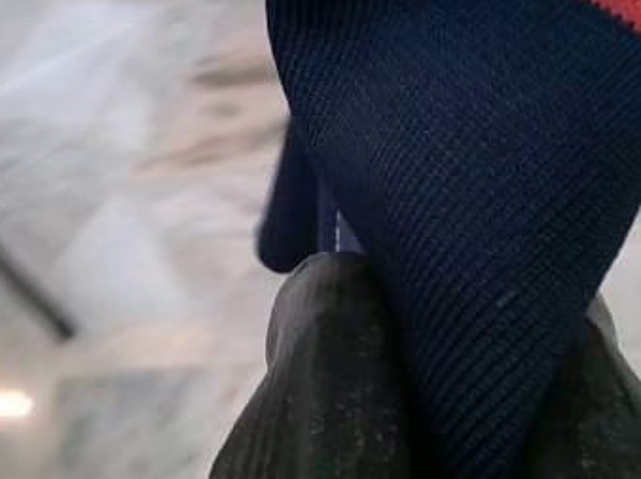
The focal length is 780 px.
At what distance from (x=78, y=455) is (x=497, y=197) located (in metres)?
0.910

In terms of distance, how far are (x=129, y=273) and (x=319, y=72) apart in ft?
3.228

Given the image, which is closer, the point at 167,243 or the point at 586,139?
the point at 586,139

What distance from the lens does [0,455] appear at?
900 mm

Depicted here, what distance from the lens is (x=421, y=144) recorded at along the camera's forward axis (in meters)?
0.067

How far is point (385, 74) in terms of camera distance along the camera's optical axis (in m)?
0.071

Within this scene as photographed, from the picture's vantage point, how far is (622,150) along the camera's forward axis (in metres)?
0.064

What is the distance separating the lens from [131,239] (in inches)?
42.01

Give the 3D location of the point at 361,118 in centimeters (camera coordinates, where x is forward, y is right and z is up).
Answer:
(7.3, 0.4, 1.1)

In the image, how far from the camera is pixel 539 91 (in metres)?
0.063

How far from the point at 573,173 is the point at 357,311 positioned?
21 millimetres

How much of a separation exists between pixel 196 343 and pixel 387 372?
0.917 metres

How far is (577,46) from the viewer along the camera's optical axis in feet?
0.210

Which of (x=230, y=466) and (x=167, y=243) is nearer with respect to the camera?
(x=230, y=466)

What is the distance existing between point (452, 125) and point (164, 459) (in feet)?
2.868

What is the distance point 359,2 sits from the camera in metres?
0.072

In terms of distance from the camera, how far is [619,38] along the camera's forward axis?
0.211ft

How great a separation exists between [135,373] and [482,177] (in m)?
0.921

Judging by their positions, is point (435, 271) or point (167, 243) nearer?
point (435, 271)

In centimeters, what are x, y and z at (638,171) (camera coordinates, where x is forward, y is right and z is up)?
(6.7, 2.8, 0.6)

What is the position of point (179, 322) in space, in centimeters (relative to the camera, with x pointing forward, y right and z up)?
(97.7, -17.1, -10.3)
